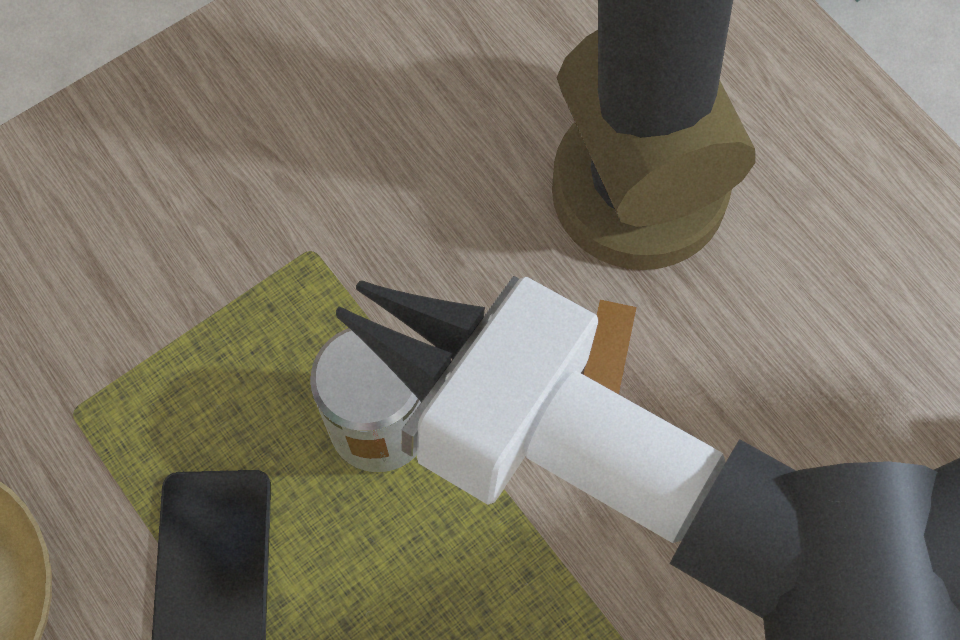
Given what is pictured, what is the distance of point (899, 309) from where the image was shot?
99.2 centimetres

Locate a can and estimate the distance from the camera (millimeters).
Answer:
[361, 403], 853 millimeters

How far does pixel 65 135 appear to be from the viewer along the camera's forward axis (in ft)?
3.467

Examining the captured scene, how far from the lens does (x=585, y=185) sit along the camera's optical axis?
995 mm

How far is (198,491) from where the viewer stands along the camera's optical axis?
937mm

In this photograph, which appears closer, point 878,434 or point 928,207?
point 878,434

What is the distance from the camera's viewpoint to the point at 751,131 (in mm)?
1050

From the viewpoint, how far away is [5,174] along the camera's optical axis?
3.426 ft

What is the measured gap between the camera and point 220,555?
92.0 centimetres

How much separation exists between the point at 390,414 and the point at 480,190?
25.2cm

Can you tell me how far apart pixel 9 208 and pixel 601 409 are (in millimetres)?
656

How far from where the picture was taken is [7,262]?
3.331 ft

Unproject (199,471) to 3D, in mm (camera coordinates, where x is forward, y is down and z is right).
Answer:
(944, 109, -202)

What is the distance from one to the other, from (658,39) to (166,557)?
1.600 feet

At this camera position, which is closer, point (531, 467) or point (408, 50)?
point (531, 467)

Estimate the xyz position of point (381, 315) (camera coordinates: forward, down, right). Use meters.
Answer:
(0.995, -0.003, -0.075)

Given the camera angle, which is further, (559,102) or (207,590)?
(559,102)

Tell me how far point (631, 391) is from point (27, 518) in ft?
1.427
